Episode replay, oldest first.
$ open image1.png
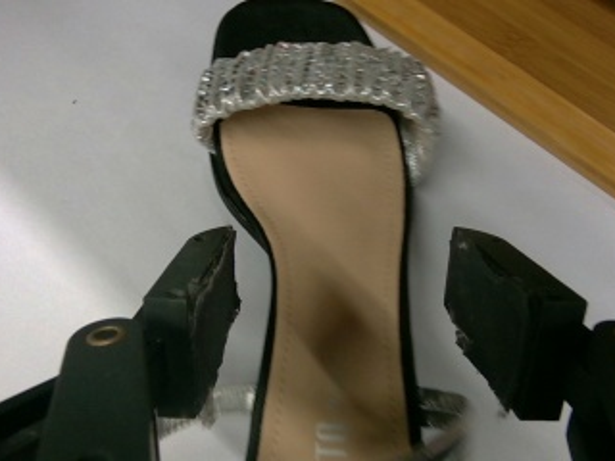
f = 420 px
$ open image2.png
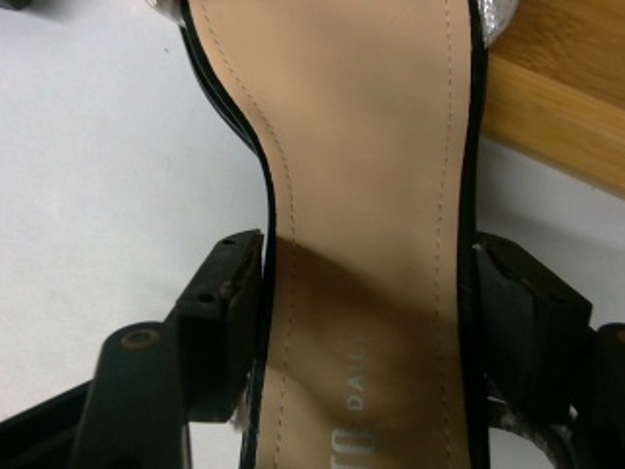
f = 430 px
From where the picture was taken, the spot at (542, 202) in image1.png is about 186mm away.
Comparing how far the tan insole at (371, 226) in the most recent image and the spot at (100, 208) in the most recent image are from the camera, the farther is the spot at (100, 208) in the most recent image.
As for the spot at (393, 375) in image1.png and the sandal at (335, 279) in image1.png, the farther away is the sandal at (335, 279) in image1.png.
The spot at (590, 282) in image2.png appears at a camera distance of 125mm.
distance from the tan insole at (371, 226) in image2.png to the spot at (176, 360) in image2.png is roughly 41mm
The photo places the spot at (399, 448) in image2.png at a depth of 72mm.
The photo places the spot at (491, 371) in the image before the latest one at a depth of 82mm.
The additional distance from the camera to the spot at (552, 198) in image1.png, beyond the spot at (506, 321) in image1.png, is 110mm.
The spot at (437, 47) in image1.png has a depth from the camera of 196mm.
